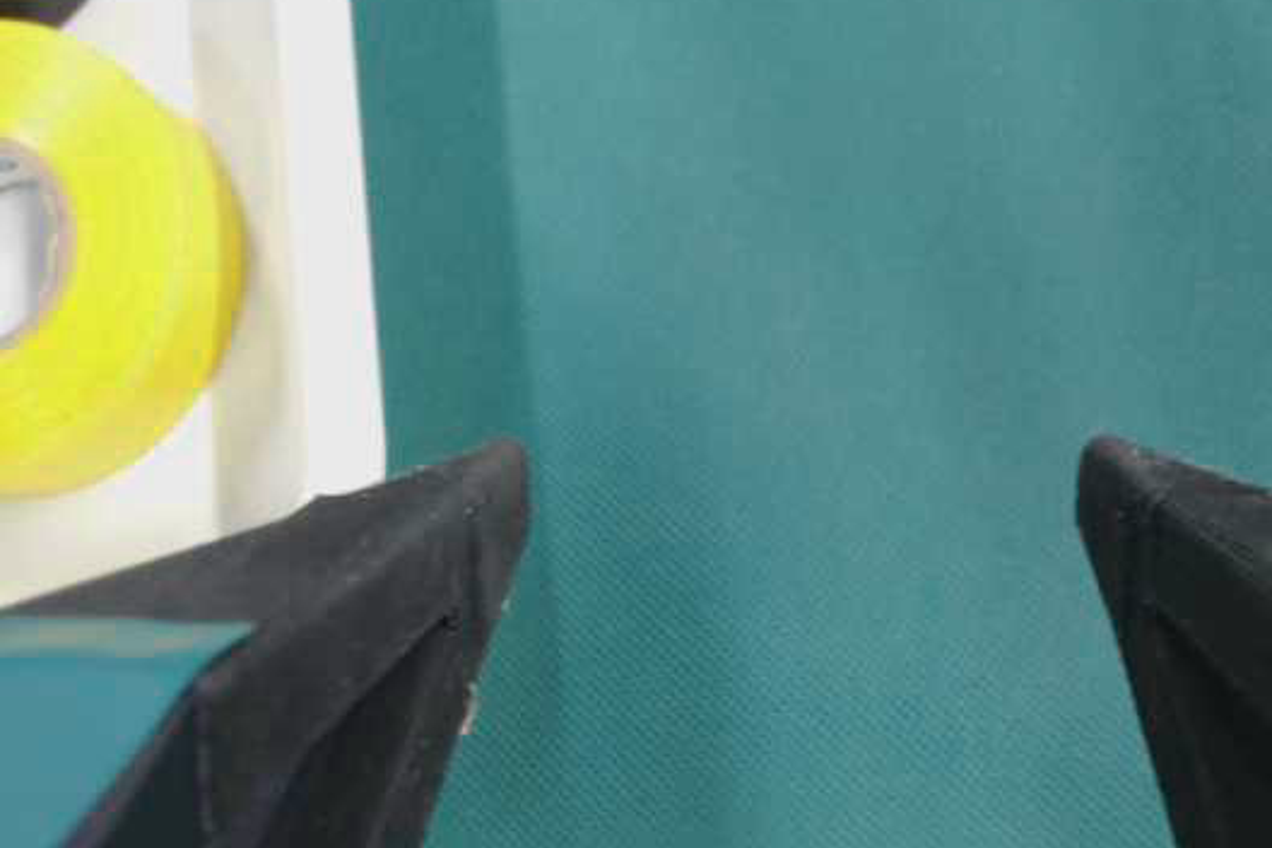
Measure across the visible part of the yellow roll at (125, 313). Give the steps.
True size ≈ 6.4 cm
Edge pixels: (125, 71), (125, 468)
Size in pixels = 468 - 71 = 397 px
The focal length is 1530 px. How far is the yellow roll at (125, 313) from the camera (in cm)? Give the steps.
Depth = focal length * true size / size in pixels = 1530 * 6.4 / 397 = 24.7 cm
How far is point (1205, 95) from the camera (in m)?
0.246
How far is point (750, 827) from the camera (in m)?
0.233
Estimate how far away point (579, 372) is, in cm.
24.8
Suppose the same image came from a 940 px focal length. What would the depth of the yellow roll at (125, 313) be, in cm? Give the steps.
Depth = focal length * true size / size in pixels = 940 * 6.4 / 397 = 15.2 cm
